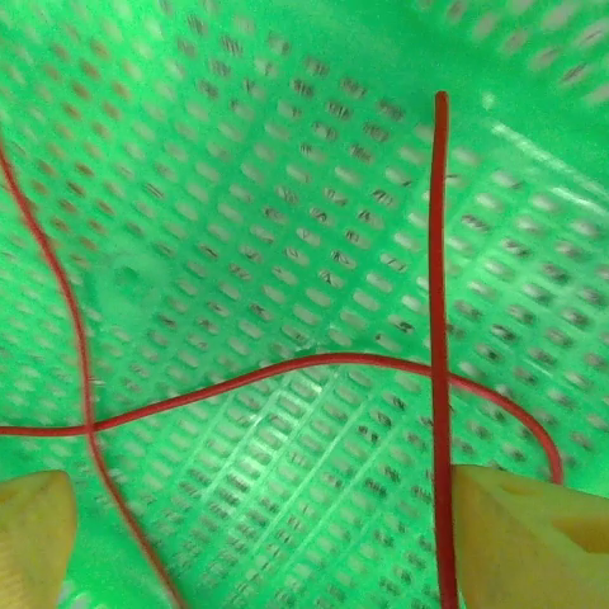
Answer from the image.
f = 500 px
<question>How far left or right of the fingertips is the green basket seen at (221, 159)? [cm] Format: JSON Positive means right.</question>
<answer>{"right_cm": -1.0}</answer>
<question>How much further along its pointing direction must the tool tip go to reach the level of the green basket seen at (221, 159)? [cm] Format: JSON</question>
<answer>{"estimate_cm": 7.8}</answer>
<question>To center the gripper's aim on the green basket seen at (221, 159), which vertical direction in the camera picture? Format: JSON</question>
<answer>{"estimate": "up"}</answer>
